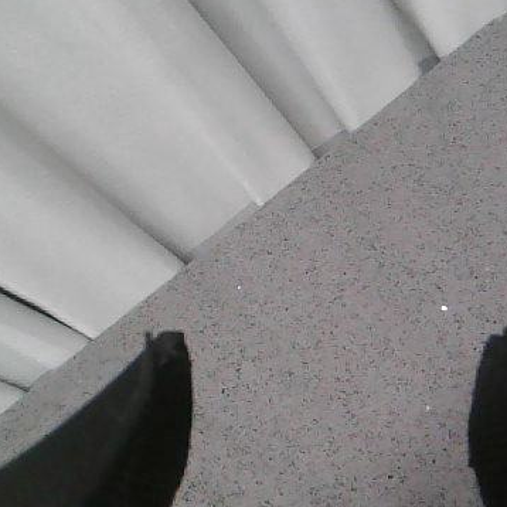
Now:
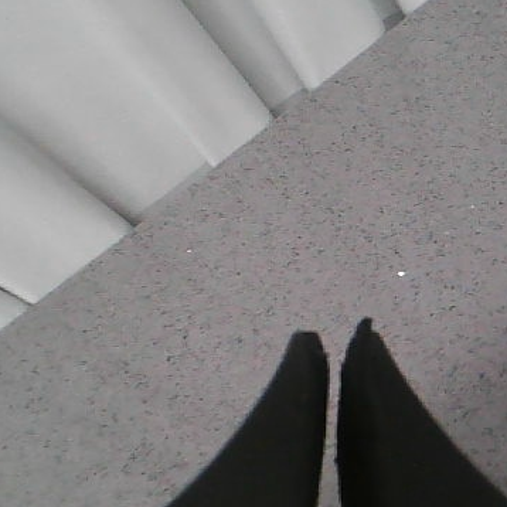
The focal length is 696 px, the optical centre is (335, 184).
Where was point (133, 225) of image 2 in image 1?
[186, 263]
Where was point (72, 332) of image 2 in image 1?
hidden
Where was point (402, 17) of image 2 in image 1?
[437, 61]
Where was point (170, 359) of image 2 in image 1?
[225, 391]
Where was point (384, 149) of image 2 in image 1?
[424, 188]
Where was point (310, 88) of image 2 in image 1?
[351, 130]
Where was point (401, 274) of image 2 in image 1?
[444, 308]
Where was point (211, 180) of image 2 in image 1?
[258, 219]
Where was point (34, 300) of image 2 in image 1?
[94, 335]
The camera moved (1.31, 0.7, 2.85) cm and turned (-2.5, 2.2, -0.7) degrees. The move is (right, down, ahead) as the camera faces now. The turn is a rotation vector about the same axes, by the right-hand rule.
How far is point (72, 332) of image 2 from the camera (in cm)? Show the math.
In image 1: hidden, so can't triangulate
Estimated depth ≈ 57.5 cm
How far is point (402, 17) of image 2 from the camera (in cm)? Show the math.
In image 1: (437, 61)
Lens distortion: small
Corrected for the turn = (437, 61) rotated by (2.5, -2.2, 0.7) degrees = (412, 31)
Shift in y = 31 - 17 = 14 px
Pixels from centre = 31 - 184 = -153 px
Depth = (focal length * move down - pixels from centre * move ahead) / shift = (696 * 0.7 - (-153) * 2.85) / 14 = (487.2 - (-436.05)) / 14 = 923.25 / 14 = 65.9 cm
